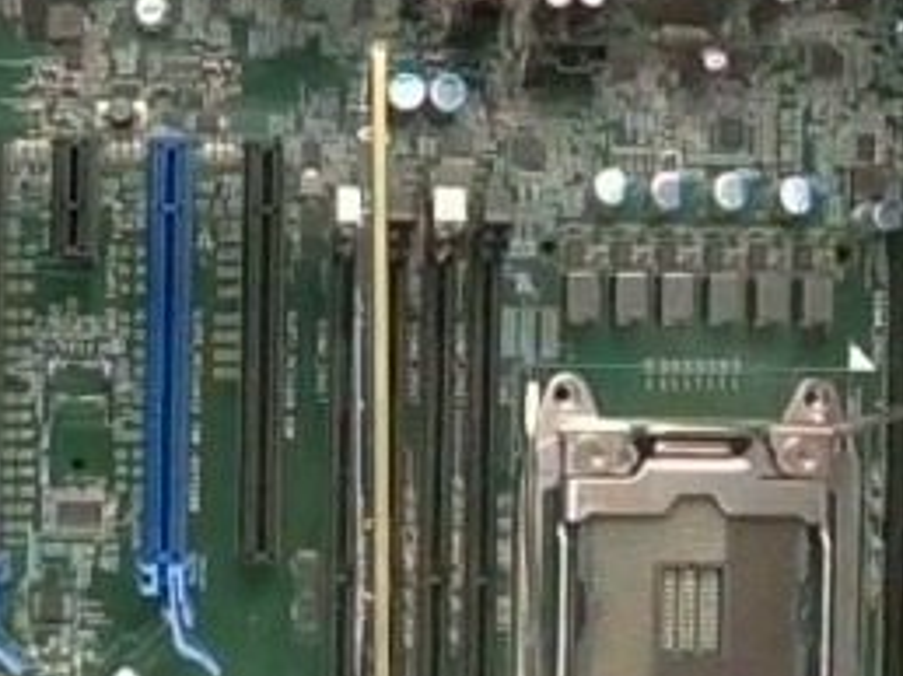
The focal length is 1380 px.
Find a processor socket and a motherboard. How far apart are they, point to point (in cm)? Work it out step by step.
Processor socket: at (687, 548), depth ~ 30.4 cm
Motherboard: at (306, 390), depth ~ 30.4 cm
Difference in the image plane ~ 9.1 cm
Depth difference = 30.4 - 30.4 = 0.0 cm
Distance = sqrt(difference in the image plane**2 + depth difference**2) = sqrt(9.1**2 + 0.0**2) = 9.1 cm
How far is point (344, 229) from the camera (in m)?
0.29
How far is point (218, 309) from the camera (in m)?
0.30
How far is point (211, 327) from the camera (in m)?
0.30
